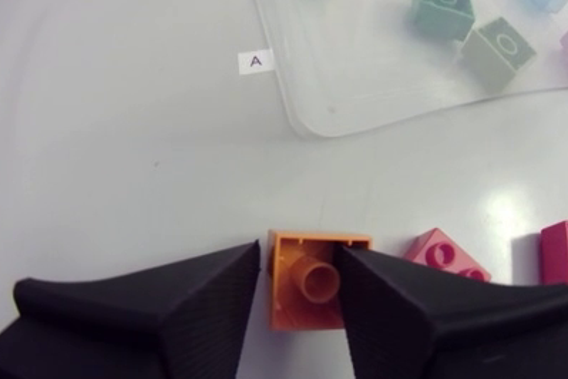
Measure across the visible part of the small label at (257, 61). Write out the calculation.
Physical span ≈ 1.8 cm
Edges: (238, 64), (272, 60)
Span in pixels = √((272 - 238)² + (64 - 60)²) = 34 px
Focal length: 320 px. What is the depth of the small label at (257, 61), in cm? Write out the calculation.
Depth = focal length · physical span / span in pixels = 320 · 1.8 / 34 = 16.9 cm
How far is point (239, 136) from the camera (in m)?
0.14
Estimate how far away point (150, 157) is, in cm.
14.1
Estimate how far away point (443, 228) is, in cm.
12.6
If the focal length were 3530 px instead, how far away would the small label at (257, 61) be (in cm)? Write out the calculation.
Depth = focal length · physical span / span in pixels = 3530 · 1.8 / 34 = 186.9 cm
